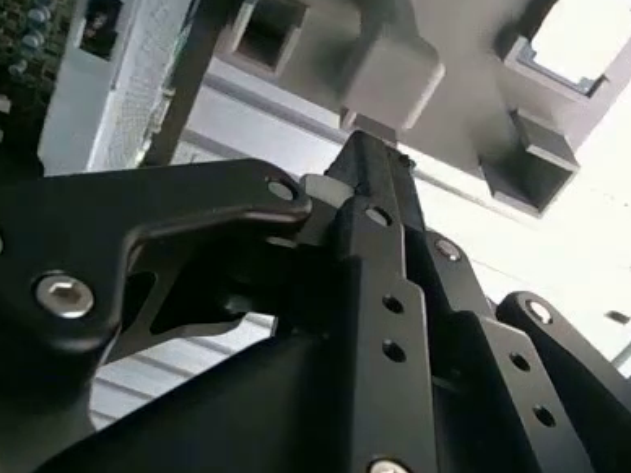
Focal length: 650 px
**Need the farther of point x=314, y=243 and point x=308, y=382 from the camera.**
point x=314, y=243

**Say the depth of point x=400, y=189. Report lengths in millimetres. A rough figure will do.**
142 mm

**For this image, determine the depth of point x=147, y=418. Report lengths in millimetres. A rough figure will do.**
69 mm

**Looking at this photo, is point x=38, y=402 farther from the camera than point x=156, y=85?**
no

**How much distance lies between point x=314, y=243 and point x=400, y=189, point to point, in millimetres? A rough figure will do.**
39 mm

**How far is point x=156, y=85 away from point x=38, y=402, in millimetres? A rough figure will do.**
249 mm

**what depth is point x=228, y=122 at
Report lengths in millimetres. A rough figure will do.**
382 mm

